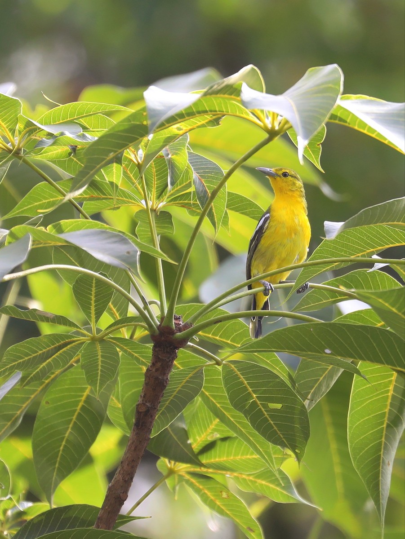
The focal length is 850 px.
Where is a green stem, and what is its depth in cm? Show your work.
Location: (199, 224)
Opposite edges: (162, 324), (274, 132)
Span in the image = sqrt((274 - 162)**2 + (324 - 132)**2) = 222 px
Physical span ~ 15.7 cm
Depth = focal length * physical span / span in the image = 850 * 15.7 / 222 = 60.1 cm
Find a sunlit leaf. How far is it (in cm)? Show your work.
Location: (267, 404)
Opposite edges: (226, 361), (305, 444)
Span in the image = sqrt((305 - 226)**2 + (444 - 361)**2) = 115 px
Physical span ~ 8.4 cm
Depth = focal length * physical span / span in the image = 850 * 8.4 / 115 = 62.1 cm
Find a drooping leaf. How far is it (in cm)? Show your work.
Location: (64, 428)
Opposite edges: (47, 498), (81, 369)
Span in the image = sqrt((81 - 47)**2 + (498 - 369)**2) = 133 px
Physical span ~ 10.7 cm
Depth = focal length * physical span / span in the image = 850 * 10.7 / 133 = 68.4 cm
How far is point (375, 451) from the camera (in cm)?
63.6
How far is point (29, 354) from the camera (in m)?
0.633
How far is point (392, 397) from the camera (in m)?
0.642
